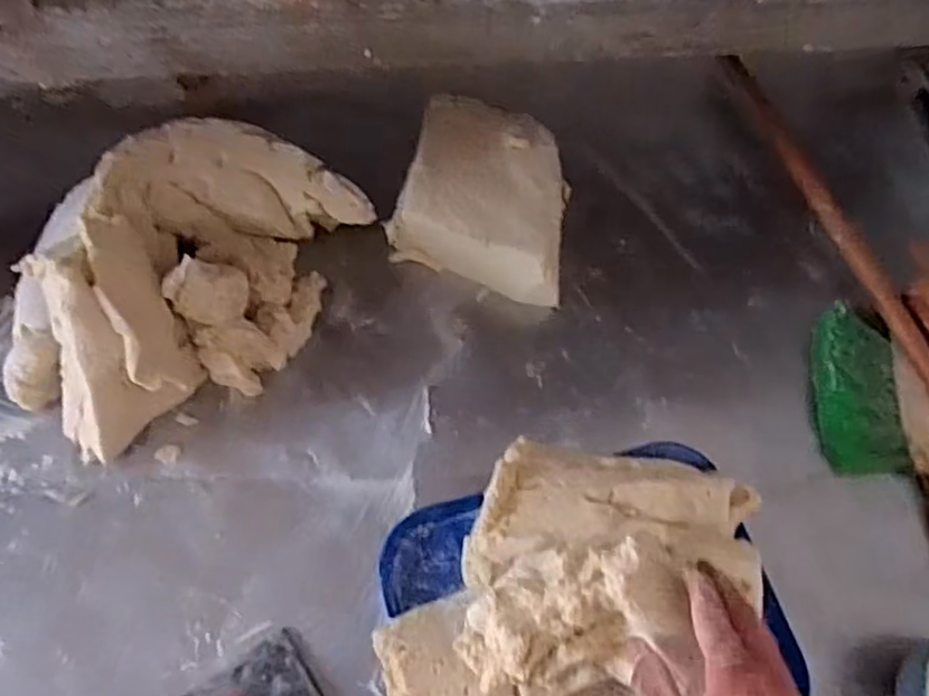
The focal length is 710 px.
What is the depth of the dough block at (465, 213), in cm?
79.3
